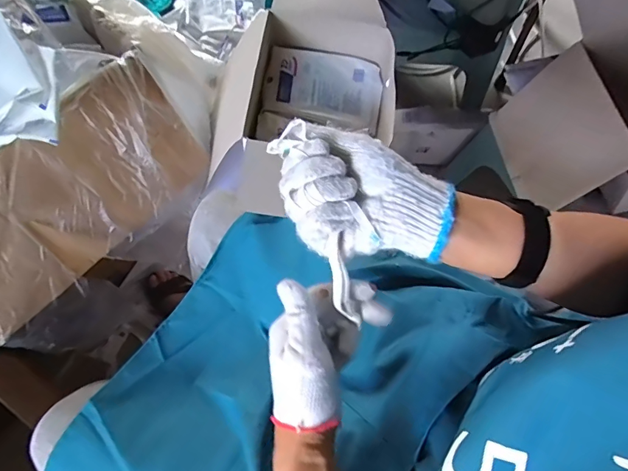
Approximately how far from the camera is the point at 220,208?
1.875 ft

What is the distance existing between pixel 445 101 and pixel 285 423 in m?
1.321

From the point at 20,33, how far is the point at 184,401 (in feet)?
1.522

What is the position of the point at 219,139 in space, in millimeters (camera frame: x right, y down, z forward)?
(-156, -159, 692)

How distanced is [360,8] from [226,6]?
26.13 inches

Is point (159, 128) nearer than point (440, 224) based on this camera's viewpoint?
No

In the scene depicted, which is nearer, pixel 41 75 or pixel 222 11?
pixel 41 75

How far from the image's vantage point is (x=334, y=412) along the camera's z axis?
0.318 meters

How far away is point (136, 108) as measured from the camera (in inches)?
22.93

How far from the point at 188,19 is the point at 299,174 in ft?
3.416

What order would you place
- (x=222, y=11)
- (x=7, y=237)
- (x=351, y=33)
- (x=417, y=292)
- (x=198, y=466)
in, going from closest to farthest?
(x=198, y=466) → (x=417, y=292) → (x=7, y=237) → (x=351, y=33) → (x=222, y=11)

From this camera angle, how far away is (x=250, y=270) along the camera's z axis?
1.768 ft

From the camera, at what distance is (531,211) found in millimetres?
347

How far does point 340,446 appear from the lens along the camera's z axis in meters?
0.405

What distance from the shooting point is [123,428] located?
43.5 centimetres

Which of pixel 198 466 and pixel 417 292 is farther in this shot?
pixel 417 292

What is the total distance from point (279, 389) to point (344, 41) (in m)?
0.624

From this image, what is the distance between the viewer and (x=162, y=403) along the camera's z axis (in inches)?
18.29

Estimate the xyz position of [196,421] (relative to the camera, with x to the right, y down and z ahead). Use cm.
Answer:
(-12.8, 20.2, 45.4)

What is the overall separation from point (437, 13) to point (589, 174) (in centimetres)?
49.8

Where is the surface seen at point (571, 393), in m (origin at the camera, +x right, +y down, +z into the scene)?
(0.138, 0.084, 0.224)

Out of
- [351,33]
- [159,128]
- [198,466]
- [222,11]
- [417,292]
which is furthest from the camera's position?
[222,11]

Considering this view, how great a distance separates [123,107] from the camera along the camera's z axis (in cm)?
57.4
